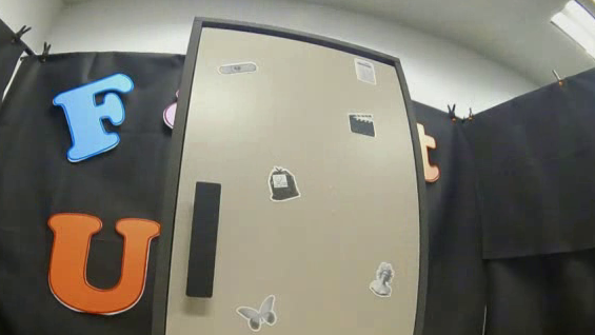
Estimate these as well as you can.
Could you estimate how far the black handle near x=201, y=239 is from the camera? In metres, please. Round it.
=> 0.35
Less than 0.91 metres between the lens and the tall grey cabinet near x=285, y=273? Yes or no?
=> Yes.
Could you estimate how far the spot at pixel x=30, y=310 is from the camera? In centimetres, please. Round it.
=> 56
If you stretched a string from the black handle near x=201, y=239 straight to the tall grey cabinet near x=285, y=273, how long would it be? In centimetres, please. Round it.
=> 11
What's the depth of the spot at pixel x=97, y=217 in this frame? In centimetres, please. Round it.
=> 74
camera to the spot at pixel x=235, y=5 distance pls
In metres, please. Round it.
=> 1.30
